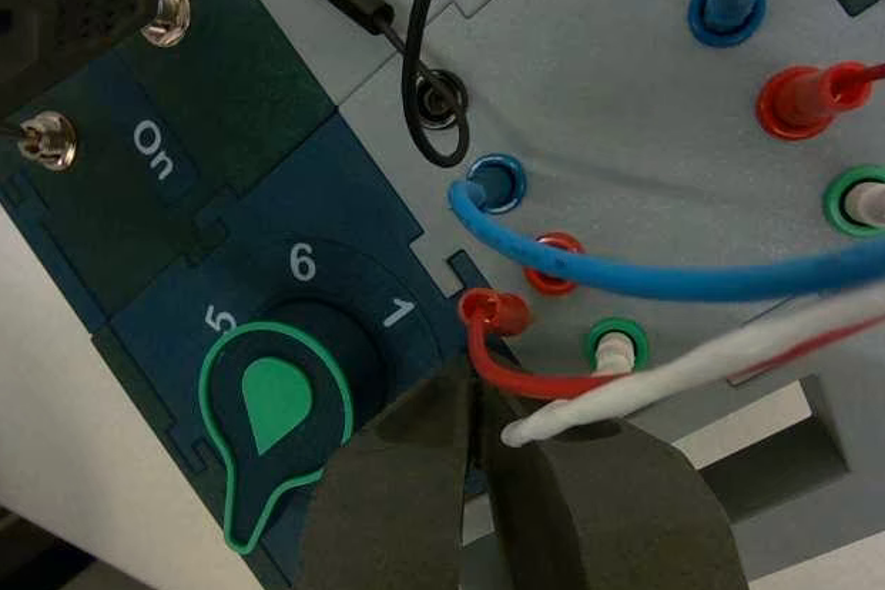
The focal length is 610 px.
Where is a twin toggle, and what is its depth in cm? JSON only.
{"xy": [53, 138], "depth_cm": 17.7}
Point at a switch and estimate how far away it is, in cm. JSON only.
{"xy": [168, 12], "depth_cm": 16.0}
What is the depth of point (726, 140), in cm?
12.8
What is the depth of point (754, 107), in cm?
12.5
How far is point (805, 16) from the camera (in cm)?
11.9
